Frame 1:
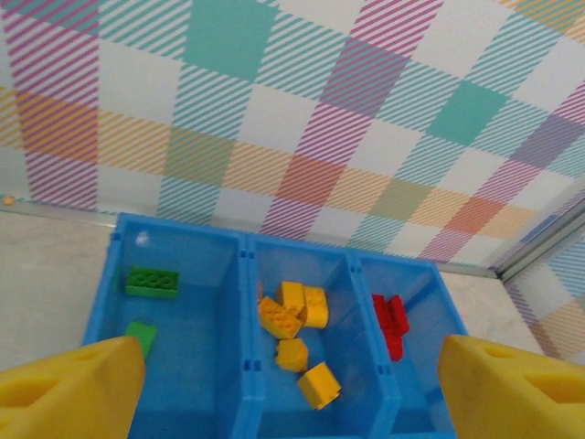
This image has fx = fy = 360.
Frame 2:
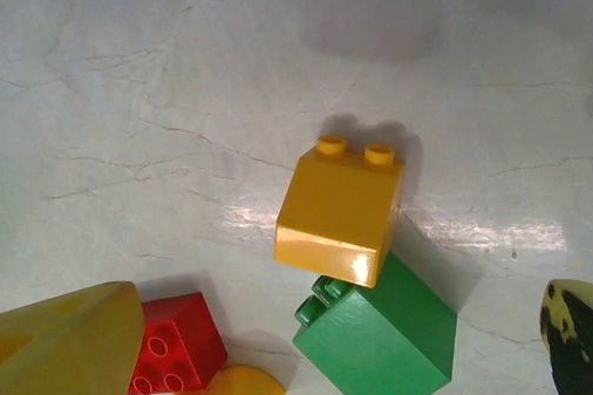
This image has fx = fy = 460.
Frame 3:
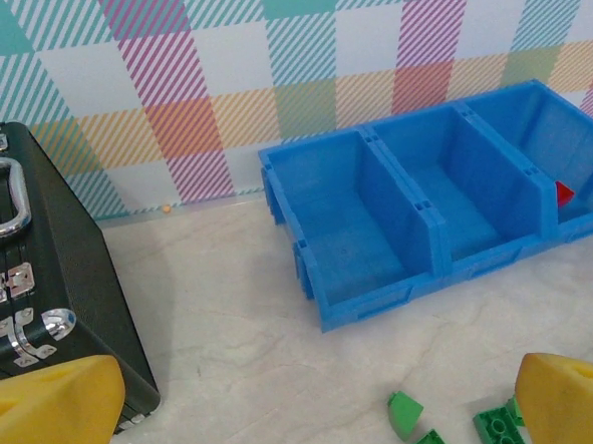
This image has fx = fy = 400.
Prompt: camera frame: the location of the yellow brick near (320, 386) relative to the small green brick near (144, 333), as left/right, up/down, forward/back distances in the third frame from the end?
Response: right: 8.0 in, down: 3.0 in, forward: 1.3 in

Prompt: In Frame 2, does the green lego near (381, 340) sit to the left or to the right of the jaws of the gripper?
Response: right

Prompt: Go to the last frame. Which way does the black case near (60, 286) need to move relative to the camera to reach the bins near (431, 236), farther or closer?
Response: farther

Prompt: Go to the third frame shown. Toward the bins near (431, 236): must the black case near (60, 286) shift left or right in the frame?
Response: right

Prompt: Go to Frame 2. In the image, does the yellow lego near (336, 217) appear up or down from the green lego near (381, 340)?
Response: up

